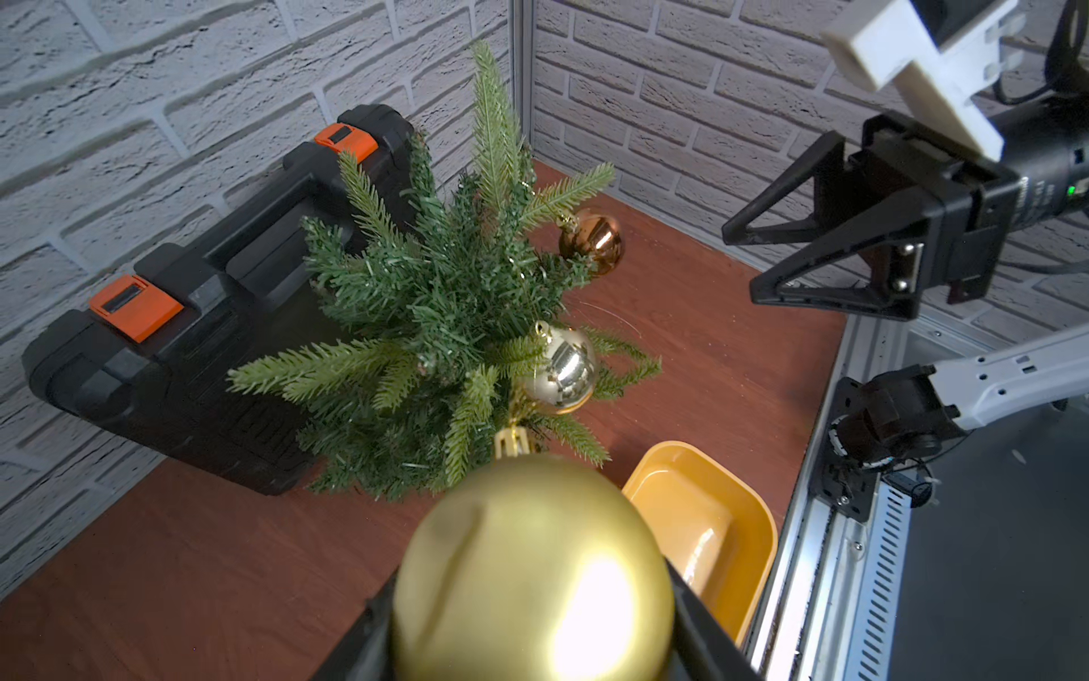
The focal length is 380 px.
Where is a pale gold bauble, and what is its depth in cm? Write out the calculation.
Pixel: (561, 384)
Edge pixels: (547, 413), (573, 329)
Size in the image = √((573 − 547)² + (413 − 329)²) = 88 px
Real size ≈ 5.0 cm
Depth = focal length × real size / size in the image = 380 × 5.0 / 88 = 21.6 cm
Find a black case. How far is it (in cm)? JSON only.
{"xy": [149, 391], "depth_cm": 27.5}
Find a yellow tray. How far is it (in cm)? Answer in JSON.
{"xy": [709, 518], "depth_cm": 49.0}
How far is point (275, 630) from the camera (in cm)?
41.4
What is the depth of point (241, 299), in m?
0.312
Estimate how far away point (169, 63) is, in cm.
37.1
